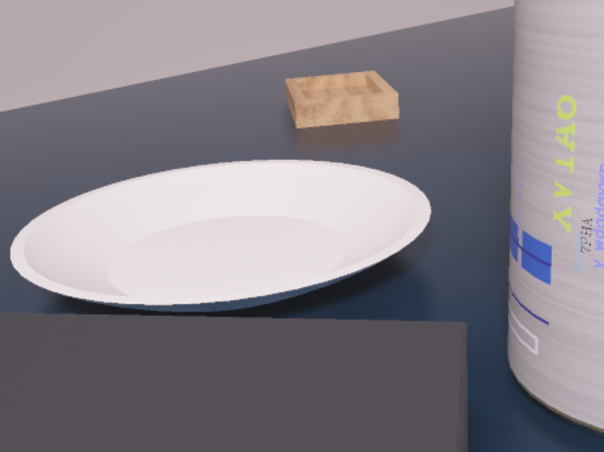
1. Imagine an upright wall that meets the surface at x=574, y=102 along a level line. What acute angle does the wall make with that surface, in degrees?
0
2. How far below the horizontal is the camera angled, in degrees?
20
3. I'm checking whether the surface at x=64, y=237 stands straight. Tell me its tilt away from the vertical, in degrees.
60
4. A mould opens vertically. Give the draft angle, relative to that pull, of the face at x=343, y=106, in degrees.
1
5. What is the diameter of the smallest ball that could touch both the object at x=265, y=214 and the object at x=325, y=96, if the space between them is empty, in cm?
13
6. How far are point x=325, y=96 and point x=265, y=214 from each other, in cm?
22
